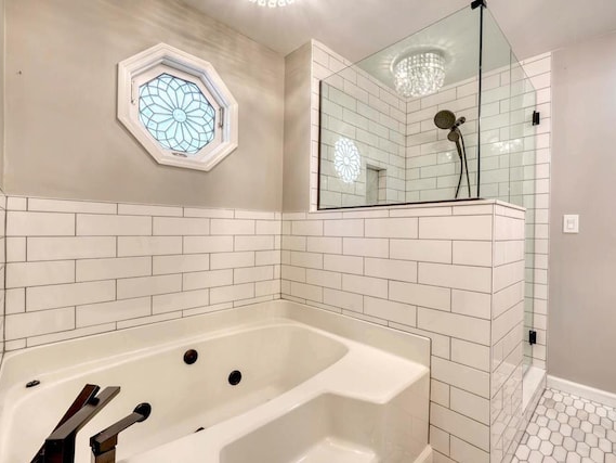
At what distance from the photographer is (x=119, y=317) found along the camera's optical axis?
144 cm

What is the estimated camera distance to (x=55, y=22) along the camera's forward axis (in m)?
1.28

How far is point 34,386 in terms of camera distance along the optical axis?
1.17 m

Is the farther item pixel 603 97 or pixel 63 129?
pixel 603 97

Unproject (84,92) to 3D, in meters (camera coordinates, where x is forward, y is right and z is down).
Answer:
(1.34, -0.98, -0.61)

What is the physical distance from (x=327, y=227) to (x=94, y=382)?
1.31 meters

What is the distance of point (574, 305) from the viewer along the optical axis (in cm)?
178

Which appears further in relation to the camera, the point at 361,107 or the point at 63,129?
the point at 361,107

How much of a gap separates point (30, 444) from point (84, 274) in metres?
0.62

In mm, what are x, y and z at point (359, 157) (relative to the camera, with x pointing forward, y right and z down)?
(2110, 377, -529)

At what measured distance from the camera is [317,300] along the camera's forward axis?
1.82 meters

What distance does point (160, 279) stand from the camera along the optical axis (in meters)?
1.56

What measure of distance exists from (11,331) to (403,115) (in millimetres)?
2480

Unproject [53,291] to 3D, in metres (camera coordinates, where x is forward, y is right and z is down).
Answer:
(1.28, -1.07, 0.25)

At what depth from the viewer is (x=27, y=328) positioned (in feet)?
4.04

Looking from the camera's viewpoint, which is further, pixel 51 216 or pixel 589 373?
pixel 589 373

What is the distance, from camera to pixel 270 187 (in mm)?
2021

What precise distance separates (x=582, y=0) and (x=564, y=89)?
50 centimetres

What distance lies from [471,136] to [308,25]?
3.80 ft

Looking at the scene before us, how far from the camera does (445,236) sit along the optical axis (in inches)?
49.3

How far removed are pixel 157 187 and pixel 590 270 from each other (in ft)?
8.30
